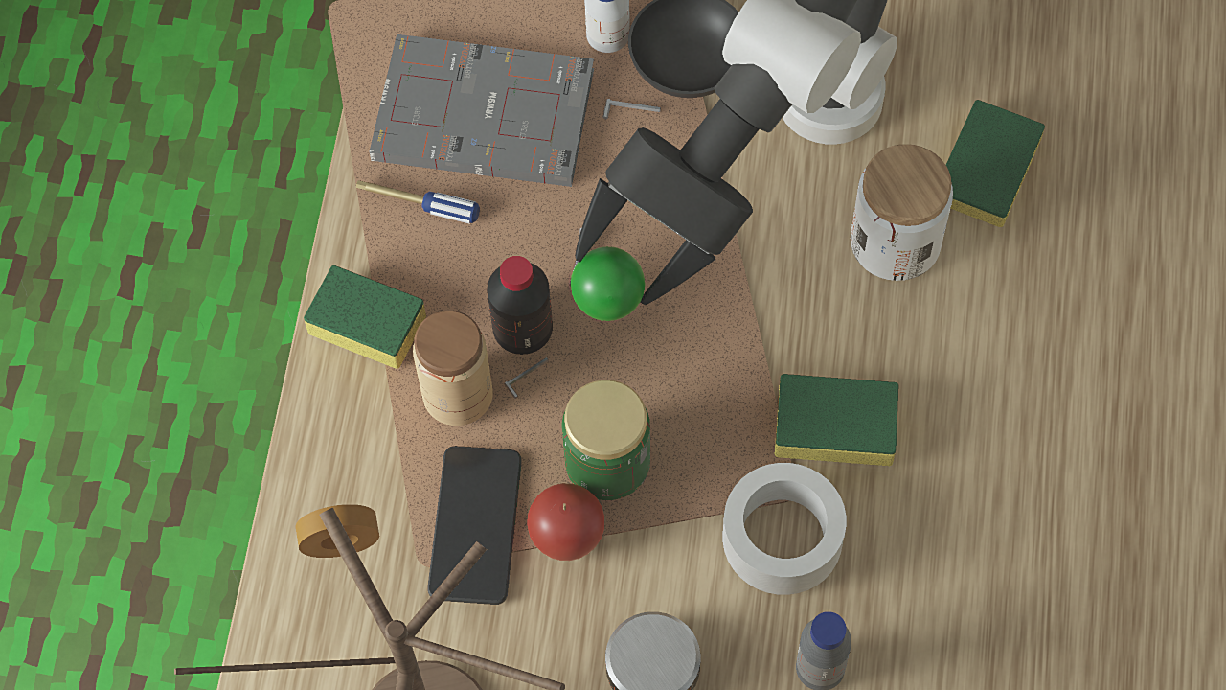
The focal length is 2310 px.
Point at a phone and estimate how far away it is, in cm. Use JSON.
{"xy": [474, 517], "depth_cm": 213.9}
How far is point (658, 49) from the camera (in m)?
2.360
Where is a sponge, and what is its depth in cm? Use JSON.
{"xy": [836, 420], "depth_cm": 214.6}
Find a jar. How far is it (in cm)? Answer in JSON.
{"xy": [901, 212], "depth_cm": 214.2}
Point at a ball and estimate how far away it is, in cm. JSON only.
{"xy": [607, 284], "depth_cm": 204.0}
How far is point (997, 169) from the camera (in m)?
2.271
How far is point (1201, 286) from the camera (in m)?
2.242
